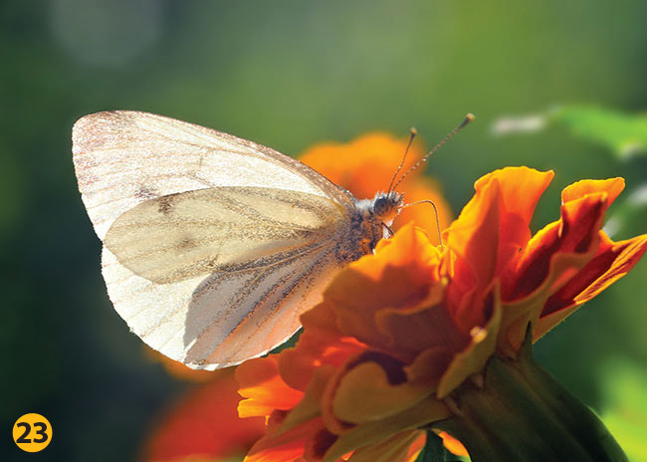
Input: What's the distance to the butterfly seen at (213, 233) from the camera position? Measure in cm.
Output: around 12.2 centimetres
